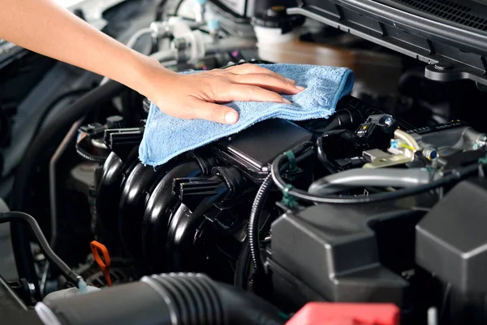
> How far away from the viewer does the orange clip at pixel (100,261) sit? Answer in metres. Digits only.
1.476
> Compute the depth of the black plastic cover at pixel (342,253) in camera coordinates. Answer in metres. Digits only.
1.081
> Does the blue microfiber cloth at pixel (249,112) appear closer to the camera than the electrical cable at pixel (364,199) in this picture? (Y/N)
N
